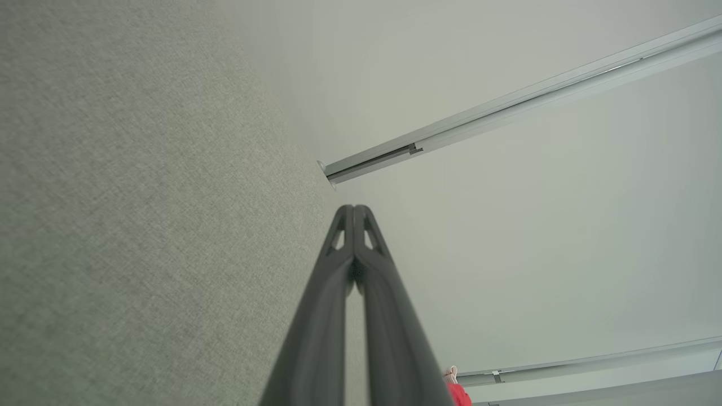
the spot at pixel (x=585, y=76) camera distance (cm)	60
the spot at pixel (x=443, y=279) depth (from camera) (cm)	93
the spot at pixel (x=118, y=100) depth (cm)	17
camera depth of the spot at pixel (x=452, y=128) (cm)	69
depth difference (the spot at pixel (x=501, y=182) farther than the spot at pixel (x=312, y=176)) (cm)	34
